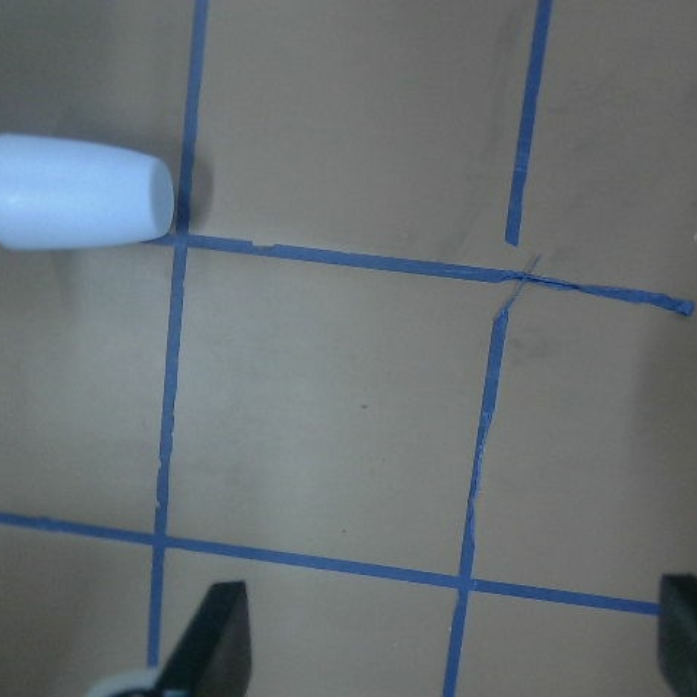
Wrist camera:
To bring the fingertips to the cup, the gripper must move 24.1 centimeters to the left, 12.8 centimeters up and 29.9 centimeters forward.
